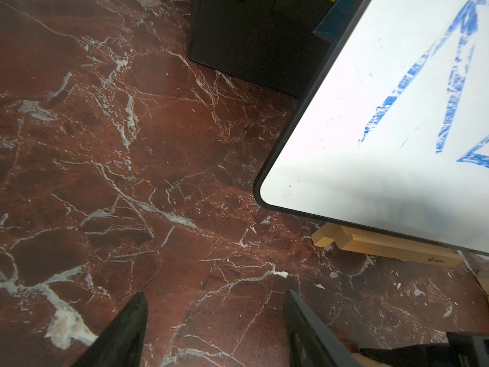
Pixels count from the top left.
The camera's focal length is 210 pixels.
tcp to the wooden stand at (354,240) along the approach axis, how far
9.5 centimetres
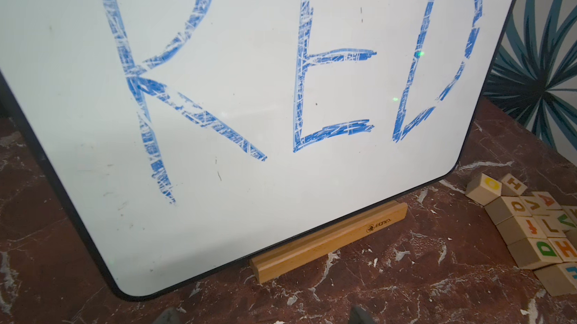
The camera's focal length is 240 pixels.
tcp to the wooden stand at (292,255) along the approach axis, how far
11.0 centimetres
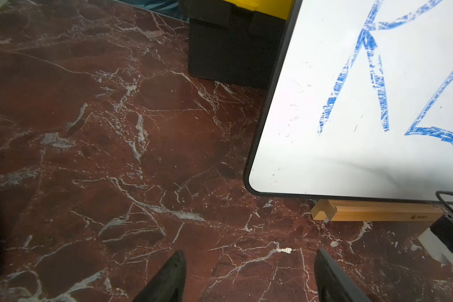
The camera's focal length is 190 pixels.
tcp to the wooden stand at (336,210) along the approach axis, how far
10.7 centimetres
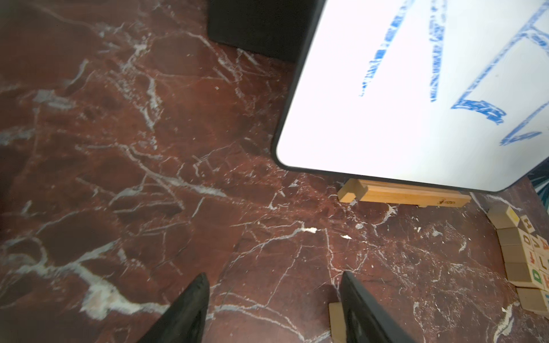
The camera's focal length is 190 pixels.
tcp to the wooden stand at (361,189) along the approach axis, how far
12.3 centimetres
